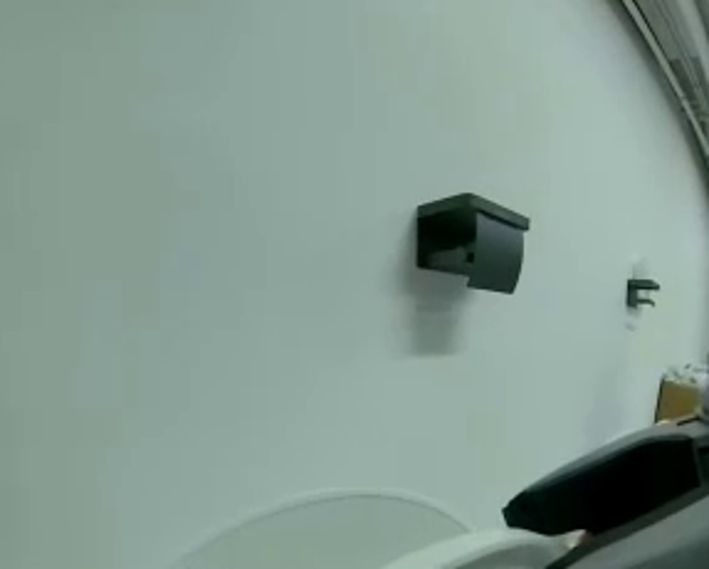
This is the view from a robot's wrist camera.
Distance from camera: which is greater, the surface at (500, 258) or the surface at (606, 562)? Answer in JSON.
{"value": "surface at (500, 258)"}

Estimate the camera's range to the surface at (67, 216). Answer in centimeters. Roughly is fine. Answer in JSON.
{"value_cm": 35}

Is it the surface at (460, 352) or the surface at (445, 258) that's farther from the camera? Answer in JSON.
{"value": "surface at (460, 352)"}

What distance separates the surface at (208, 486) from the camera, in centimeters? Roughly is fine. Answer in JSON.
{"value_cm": 40}

